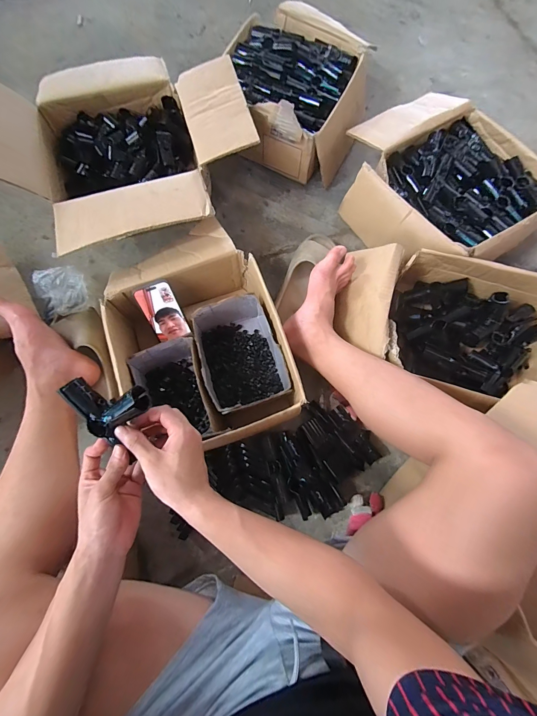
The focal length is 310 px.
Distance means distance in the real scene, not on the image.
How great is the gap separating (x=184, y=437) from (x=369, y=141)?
0.755 metres

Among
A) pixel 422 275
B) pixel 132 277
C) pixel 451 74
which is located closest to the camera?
pixel 132 277

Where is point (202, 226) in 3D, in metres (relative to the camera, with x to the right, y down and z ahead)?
(-0.141, -0.278, 0.648)

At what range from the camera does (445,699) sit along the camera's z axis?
0.676ft

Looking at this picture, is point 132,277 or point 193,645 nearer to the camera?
point 193,645

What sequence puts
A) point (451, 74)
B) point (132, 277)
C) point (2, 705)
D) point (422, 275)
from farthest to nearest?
point (451, 74) > point (422, 275) > point (132, 277) > point (2, 705)

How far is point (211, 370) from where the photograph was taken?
0.642 meters

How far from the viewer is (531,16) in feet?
3.378

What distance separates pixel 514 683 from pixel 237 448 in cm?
52.7

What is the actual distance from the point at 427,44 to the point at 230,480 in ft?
4.588

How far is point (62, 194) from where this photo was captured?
654 mm

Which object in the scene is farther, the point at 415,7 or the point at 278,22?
the point at 415,7

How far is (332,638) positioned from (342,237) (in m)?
0.754

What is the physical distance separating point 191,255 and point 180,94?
41.0cm

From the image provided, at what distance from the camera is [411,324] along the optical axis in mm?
684

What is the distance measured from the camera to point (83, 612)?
1.108 feet

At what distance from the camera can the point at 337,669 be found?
1.168 ft

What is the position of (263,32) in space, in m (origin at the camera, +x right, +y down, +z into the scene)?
(-0.013, -0.838, 0.788)

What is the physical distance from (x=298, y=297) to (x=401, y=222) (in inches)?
10.80

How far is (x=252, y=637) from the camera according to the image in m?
0.428

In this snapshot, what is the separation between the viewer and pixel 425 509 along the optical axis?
1.310 feet

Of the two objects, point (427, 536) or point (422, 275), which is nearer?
point (427, 536)

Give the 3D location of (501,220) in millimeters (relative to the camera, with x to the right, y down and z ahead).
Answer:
(519, -307, 682)
